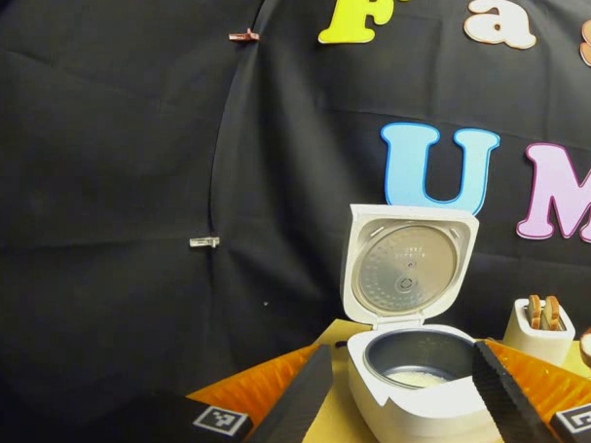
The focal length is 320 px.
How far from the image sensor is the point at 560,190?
61.0 centimetres

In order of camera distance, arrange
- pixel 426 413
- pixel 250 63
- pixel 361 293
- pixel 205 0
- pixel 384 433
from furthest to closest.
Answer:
pixel 250 63
pixel 205 0
pixel 361 293
pixel 384 433
pixel 426 413

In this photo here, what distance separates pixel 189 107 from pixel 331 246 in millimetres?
609

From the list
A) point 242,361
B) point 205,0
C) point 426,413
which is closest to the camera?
point 426,413

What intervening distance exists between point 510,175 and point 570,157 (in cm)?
19.9

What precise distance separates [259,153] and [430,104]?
52.8cm

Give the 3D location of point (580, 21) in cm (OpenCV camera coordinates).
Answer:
(83.0, -75.0, 46.8)

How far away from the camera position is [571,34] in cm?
50.3

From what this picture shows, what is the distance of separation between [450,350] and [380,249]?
0.868 feet

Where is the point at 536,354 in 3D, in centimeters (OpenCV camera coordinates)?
(43.7, 31.4, 41.7)

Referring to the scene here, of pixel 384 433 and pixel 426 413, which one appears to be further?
pixel 384 433

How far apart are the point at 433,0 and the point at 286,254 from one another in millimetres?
1030

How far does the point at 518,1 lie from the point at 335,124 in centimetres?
78.6

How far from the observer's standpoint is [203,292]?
943mm

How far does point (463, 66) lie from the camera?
680mm

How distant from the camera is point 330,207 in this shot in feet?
2.84

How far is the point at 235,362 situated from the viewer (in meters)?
1.02

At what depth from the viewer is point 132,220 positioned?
0.71 m

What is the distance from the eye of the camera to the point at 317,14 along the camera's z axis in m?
0.83

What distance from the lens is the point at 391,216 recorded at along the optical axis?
45.9 cm

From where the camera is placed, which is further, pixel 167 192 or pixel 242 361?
pixel 242 361

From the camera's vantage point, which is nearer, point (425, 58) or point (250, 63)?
point (425, 58)

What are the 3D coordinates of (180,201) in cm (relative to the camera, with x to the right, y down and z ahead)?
(-33.2, -5.9, 84.7)
